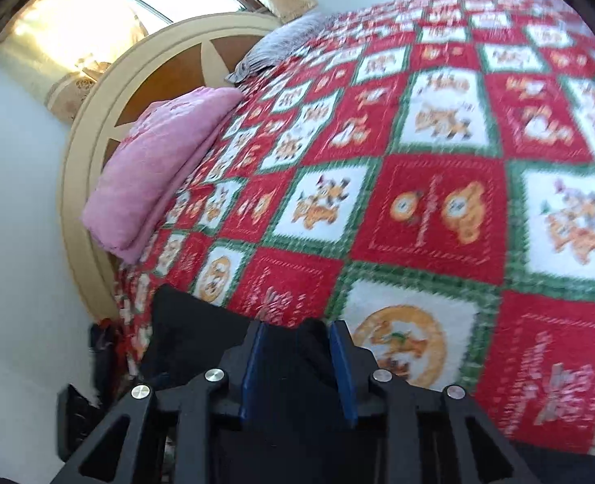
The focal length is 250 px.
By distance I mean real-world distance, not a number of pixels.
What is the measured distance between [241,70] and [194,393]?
1214 mm

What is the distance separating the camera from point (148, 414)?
52mm

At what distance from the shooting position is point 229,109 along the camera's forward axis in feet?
1.898

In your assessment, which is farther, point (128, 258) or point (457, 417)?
point (128, 258)

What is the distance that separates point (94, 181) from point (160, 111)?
1.245ft

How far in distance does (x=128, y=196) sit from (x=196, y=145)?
0.639 feet

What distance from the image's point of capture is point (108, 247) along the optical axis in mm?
462

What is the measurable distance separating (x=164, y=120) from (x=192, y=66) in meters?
0.548

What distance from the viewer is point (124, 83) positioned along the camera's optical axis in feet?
2.160

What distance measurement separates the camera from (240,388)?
7.0 cm

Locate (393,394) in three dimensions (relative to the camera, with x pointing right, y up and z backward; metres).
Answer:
(0.031, -0.048, -0.066)

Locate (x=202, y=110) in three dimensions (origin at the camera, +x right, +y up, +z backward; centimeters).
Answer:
(-23.5, 33.5, -54.4)

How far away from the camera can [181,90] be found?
83.6cm

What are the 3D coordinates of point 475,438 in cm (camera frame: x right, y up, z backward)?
(5.4, -5.6, -4.3)

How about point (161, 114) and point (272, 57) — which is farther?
point (272, 57)

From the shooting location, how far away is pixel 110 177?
0.499 meters

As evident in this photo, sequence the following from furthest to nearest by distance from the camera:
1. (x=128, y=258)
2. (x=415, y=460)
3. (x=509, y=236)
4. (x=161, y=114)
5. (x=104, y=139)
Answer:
(x=104, y=139)
(x=161, y=114)
(x=128, y=258)
(x=509, y=236)
(x=415, y=460)

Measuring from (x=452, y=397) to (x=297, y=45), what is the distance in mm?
1080

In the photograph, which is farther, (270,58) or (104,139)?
(270,58)

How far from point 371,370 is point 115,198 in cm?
60.0

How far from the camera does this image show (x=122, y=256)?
0.478 metres

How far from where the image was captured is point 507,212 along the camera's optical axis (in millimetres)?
108

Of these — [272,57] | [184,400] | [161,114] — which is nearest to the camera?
[184,400]
